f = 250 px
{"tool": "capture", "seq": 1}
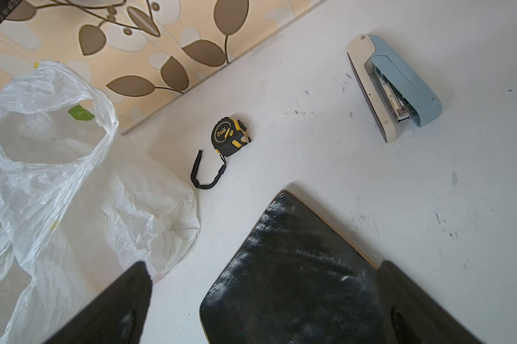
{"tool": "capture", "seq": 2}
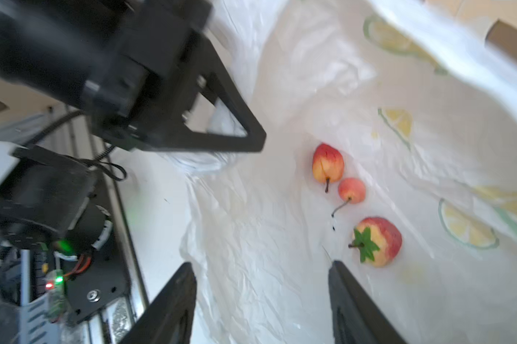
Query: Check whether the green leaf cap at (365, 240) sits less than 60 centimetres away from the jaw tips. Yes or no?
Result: Yes.
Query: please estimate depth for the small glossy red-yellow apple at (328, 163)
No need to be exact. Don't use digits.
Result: Thirty-eight centimetres.
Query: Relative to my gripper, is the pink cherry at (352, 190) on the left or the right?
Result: Right.
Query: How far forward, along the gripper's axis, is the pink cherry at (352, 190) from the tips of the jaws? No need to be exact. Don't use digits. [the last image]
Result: Twenty-three centimetres.
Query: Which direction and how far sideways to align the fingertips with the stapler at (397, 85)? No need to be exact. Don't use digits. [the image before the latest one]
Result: Right seventeen centimetres.
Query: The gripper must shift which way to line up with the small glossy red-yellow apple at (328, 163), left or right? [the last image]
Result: Right.
